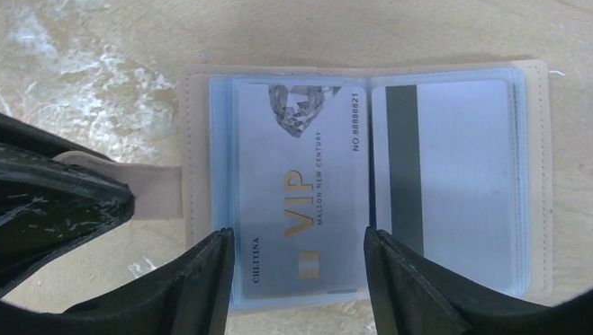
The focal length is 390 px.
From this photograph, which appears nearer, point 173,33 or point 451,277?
point 451,277

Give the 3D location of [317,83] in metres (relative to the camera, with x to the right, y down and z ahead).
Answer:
(0.009, -0.035, 0.163)

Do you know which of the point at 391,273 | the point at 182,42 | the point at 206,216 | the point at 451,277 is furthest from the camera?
the point at 182,42

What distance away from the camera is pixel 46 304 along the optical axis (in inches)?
7.70

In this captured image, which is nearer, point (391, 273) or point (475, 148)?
point (391, 273)

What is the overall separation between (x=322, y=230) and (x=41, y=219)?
9.8cm

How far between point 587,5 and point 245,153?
0.545 feet

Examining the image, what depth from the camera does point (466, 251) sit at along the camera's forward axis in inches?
6.73

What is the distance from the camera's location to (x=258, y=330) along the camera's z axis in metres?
0.188

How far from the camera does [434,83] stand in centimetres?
16.6

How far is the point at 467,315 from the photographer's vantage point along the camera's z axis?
6.6cm

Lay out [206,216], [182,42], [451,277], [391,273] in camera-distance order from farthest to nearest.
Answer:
1. [182,42]
2. [206,216]
3. [391,273]
4. [451,277]

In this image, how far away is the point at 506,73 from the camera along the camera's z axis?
170 millimetres

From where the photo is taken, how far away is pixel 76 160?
0.115m

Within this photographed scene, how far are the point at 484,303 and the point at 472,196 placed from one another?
0.104m

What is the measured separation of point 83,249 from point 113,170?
8.6 centimetres

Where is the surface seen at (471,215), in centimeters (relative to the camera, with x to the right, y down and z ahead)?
(7.7, 2.1, 16.9)

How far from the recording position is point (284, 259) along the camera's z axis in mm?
159

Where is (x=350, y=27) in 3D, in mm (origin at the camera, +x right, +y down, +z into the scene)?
(25, -65, 178)

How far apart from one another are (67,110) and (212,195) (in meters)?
0.092

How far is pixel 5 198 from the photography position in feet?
0.310

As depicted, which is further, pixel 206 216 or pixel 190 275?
pixel 206 216
